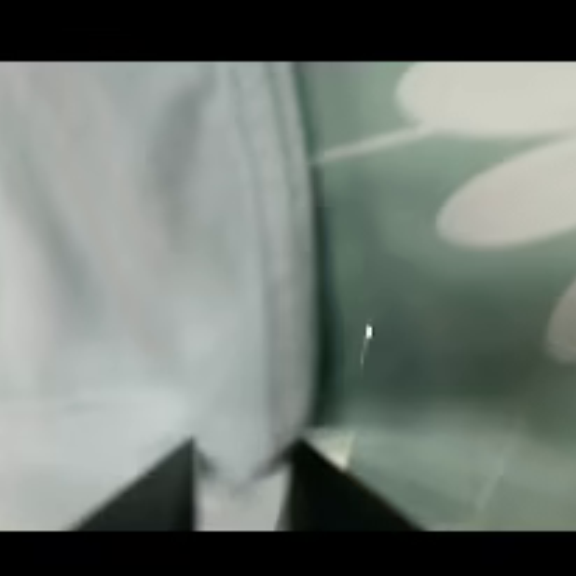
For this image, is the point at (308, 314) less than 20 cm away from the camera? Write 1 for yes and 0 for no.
1

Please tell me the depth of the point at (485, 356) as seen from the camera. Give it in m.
The point at (485, 356) sits about 0.14 m away.

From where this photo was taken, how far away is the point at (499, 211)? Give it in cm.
12 cm.

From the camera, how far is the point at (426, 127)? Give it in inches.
Maybe 5 in.

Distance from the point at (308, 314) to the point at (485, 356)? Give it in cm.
Somewhere around 4 cm.

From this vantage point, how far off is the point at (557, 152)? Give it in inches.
Approximately 4 in.

